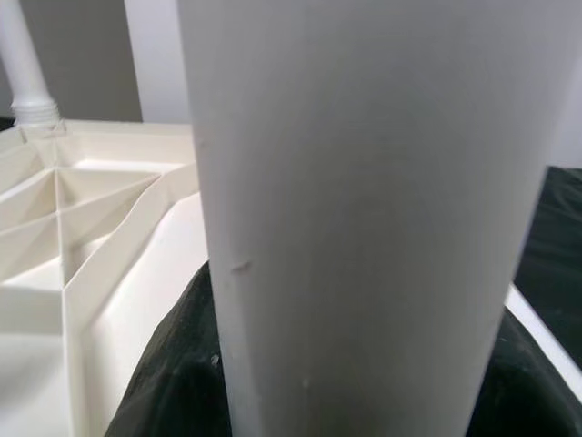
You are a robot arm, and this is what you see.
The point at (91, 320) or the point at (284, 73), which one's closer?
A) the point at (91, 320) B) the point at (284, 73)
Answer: B)
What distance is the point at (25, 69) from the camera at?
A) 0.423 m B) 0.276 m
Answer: A)
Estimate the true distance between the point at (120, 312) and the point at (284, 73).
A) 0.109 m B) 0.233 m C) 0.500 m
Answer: B)
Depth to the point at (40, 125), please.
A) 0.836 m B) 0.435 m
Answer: B)
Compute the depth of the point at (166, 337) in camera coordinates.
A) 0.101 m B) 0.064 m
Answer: B)
